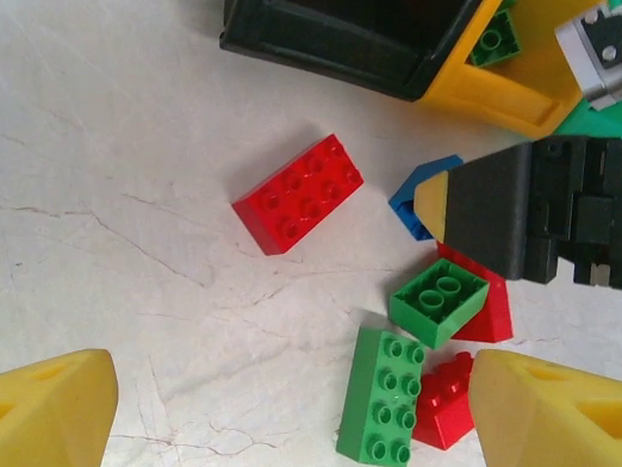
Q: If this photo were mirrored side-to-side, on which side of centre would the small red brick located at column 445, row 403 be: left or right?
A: Left.
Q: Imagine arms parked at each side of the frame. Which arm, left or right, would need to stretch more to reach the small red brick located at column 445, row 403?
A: Left.
